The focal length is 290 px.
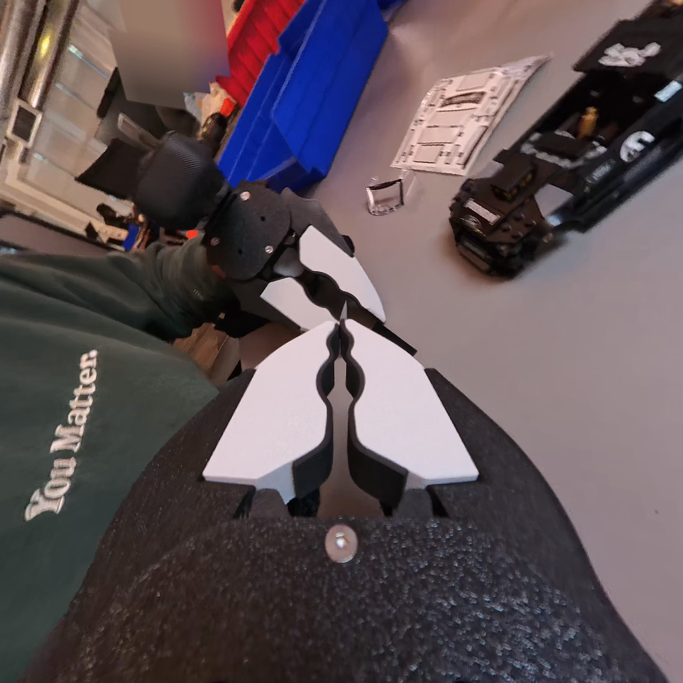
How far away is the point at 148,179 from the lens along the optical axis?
134 mm

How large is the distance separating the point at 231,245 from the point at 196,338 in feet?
7.650

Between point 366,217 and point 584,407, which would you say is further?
point 366,217

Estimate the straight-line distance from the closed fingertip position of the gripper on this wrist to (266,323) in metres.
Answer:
0.257

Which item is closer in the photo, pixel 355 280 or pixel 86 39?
pixel 355 280

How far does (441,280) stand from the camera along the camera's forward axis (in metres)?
0.212

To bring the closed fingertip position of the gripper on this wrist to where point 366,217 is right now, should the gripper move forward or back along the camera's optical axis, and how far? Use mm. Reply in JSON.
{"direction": "forward", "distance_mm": 163}

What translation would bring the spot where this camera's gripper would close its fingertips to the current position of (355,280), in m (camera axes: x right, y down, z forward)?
(0.011, -0.039, 0.075)

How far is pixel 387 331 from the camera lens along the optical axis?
0.228 metres

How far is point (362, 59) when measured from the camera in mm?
417

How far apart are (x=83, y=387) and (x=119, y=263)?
0.215m

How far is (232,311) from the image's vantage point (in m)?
0.401

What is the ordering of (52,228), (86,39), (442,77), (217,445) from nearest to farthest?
(217,445) → (442,77) → (52,228) → (86,39)

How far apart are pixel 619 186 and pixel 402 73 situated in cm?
35.2

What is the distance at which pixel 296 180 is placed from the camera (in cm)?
42.8

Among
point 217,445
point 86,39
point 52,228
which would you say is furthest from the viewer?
point 86,39

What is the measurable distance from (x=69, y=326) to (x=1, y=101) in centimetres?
688.3

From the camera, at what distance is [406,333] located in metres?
0.216

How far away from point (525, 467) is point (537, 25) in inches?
14.04

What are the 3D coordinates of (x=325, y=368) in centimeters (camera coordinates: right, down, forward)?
(-0.5, 0.9, 9.7)

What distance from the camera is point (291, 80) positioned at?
13.55 inches

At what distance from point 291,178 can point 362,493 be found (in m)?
0.424

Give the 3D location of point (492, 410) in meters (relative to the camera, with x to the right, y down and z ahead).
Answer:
(0.083, 0.038, 0.157)

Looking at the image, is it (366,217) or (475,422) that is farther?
(366,217)

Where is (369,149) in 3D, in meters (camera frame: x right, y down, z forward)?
(0.035, -0.237, 0.355)

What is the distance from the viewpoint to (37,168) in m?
4.812

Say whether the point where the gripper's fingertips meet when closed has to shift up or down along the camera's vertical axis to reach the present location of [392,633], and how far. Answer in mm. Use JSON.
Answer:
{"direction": "down", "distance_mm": 49}
